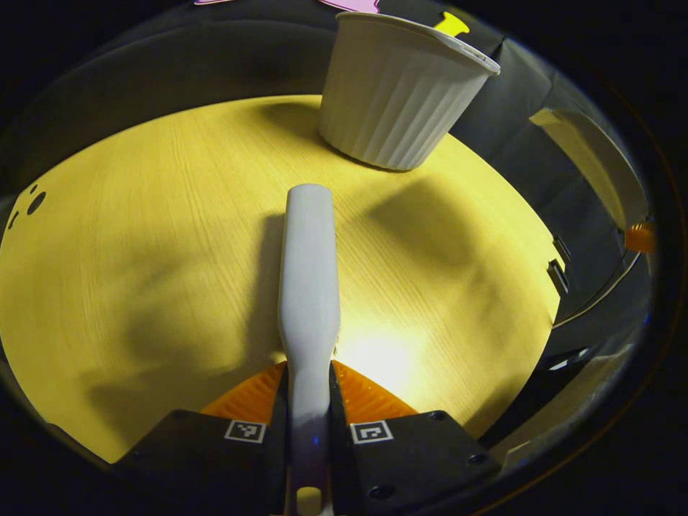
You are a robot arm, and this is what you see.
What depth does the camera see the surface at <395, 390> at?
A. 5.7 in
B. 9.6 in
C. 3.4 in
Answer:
A
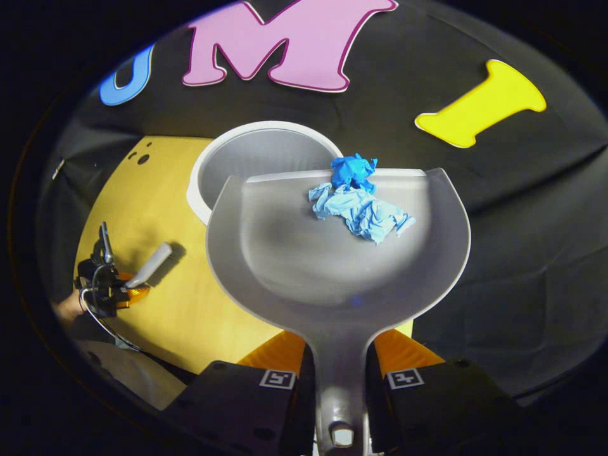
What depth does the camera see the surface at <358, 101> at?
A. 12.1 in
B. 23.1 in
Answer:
A
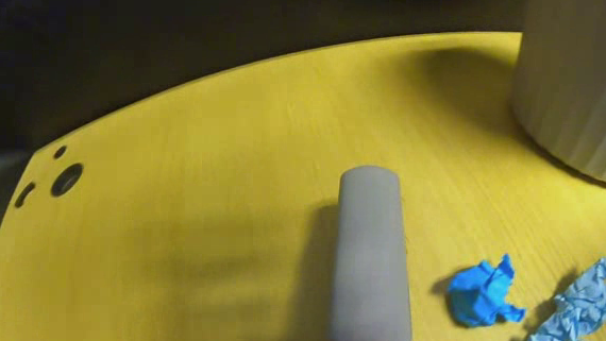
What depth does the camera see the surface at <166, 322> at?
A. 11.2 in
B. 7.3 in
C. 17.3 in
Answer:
B
